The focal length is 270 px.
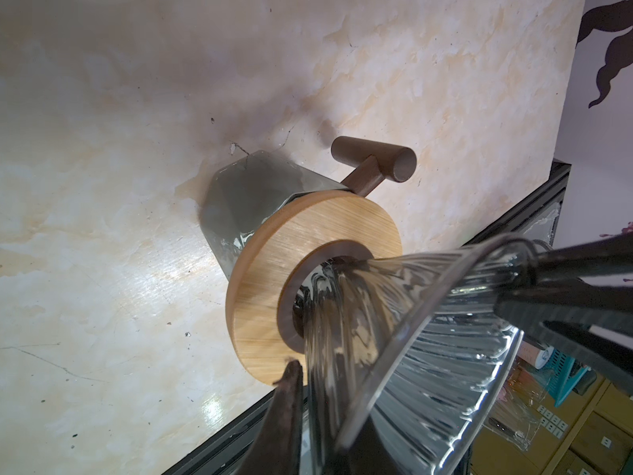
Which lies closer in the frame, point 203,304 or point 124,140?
point 124,140

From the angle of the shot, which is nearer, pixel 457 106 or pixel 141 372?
pixel 141 372

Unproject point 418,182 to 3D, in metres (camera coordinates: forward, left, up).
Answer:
(0.303, -0.117, 0.060)

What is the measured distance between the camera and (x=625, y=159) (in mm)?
447

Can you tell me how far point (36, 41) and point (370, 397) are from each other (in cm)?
20.3

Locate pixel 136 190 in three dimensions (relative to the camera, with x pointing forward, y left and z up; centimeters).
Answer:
(16.7, 11.5, 2.8)

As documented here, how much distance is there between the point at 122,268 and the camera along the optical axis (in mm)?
178

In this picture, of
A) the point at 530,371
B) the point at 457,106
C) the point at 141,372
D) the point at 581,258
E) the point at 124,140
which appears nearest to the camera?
the point at 581,258

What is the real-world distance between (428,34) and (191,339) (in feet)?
1.084

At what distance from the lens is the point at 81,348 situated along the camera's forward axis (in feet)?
0.599

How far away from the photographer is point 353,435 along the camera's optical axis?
2.47 inches

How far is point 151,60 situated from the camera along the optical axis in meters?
0.148

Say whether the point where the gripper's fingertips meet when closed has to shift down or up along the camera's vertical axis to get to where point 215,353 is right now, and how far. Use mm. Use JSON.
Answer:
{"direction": "down", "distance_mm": 49}

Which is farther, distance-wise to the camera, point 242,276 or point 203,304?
point 203,304

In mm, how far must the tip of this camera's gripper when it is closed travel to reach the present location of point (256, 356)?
38

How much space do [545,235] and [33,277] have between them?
2.477 ft

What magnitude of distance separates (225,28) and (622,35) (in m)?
0.589

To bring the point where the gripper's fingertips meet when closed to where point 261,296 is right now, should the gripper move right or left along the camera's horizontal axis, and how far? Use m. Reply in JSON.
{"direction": "left", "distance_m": 0.022}

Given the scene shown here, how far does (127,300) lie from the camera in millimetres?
187

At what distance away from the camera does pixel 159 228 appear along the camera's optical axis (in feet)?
0.596

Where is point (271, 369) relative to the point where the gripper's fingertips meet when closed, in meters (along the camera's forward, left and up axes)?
(0.035, 0.020, -0.012)

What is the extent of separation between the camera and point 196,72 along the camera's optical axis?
0.529 feet

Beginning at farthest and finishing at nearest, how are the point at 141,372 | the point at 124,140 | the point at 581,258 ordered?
1. the point at 141,372
2. the point at 124,140
3. the point at 581,258

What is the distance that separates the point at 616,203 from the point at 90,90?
2.465 feet

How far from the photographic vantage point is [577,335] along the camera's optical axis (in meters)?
0.101

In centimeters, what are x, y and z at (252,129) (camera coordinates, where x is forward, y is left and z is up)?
(19.0, 4.7, 7.4)

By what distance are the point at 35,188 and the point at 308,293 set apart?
0.158 m
